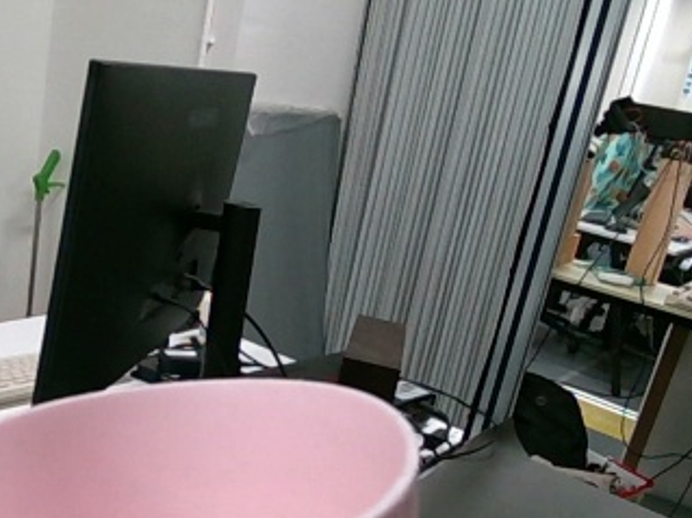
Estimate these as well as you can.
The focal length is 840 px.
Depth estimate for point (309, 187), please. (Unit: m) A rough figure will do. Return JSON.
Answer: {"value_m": 2.54}
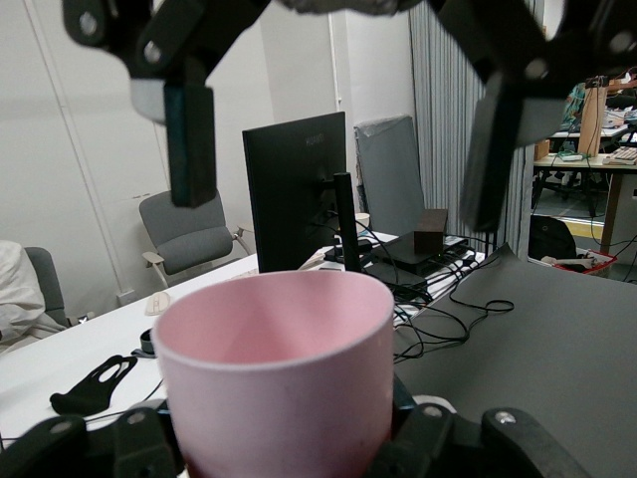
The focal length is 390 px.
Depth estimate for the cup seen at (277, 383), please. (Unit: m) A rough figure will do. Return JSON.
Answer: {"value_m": 0.09}
